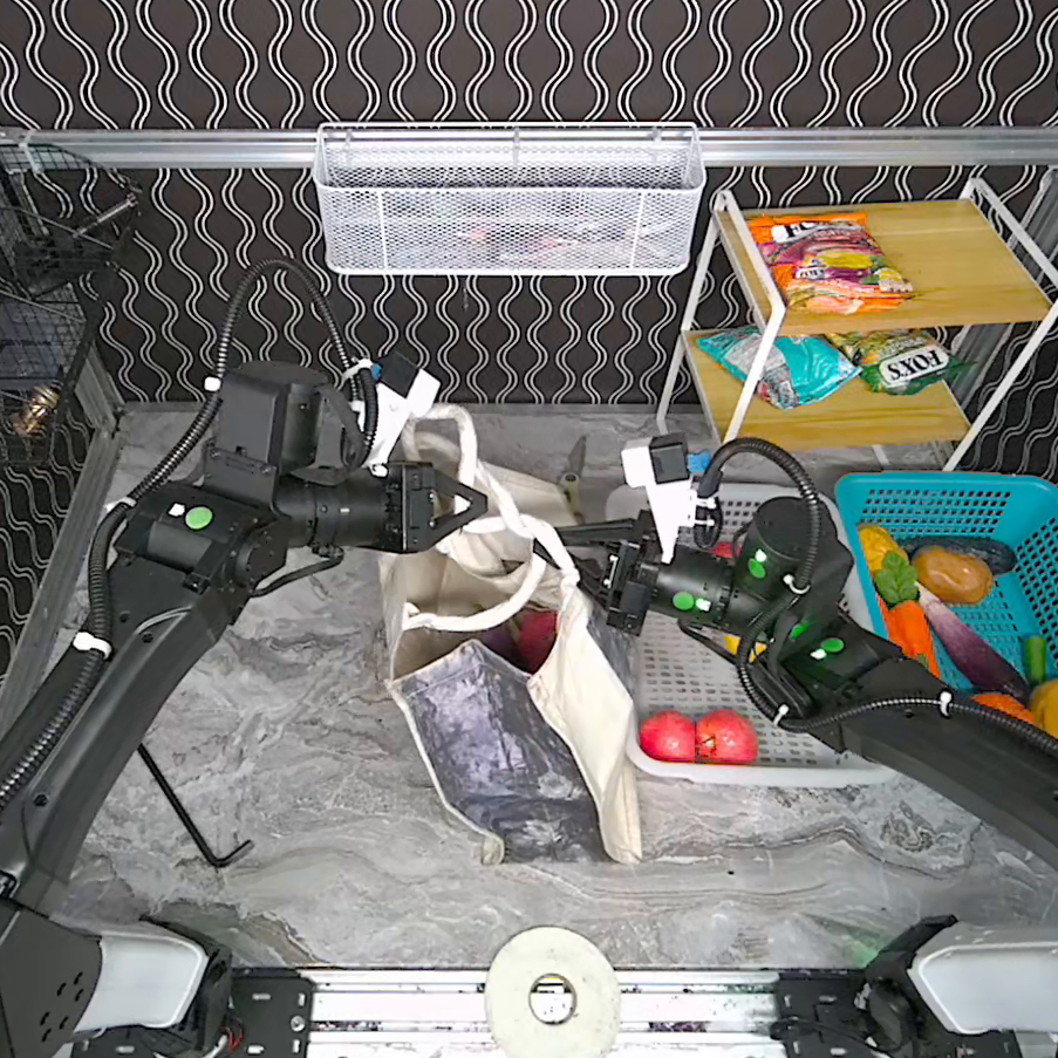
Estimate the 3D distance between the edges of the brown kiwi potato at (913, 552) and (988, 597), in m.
0.094
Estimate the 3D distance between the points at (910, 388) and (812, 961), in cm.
62.1
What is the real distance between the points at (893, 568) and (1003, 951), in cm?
49.8
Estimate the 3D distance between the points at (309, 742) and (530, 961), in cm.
30.8
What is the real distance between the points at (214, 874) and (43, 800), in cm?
47.3
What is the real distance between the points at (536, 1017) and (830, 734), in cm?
38.4
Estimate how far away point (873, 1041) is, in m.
0.740
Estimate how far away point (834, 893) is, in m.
0.832
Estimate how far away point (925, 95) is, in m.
0.932
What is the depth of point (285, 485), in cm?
59.2
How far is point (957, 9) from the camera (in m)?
0.862
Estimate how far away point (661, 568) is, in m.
0.665
